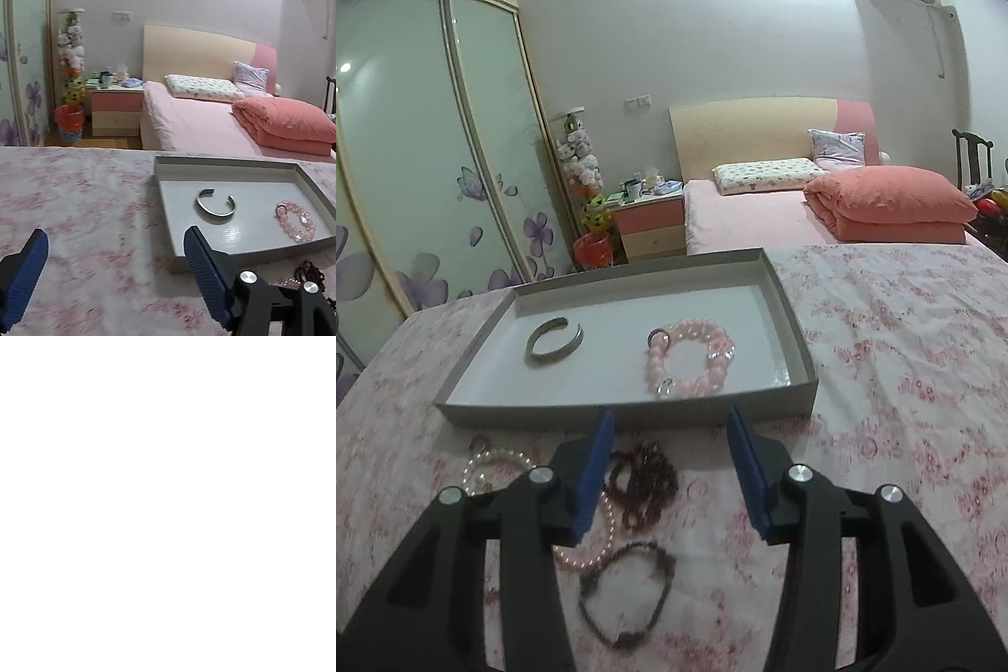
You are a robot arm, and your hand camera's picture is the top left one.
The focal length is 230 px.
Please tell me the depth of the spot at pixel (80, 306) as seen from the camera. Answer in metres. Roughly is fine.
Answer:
0.20 metres
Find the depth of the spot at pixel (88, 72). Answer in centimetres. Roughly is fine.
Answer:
205 centimetres
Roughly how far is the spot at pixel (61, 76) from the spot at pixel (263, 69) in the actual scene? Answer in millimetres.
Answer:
2071 millimetres
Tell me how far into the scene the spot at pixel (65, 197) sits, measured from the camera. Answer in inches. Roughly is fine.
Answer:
13 inches
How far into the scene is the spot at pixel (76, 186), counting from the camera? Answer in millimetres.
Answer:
360 millimetres
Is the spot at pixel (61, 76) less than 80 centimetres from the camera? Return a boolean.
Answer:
False
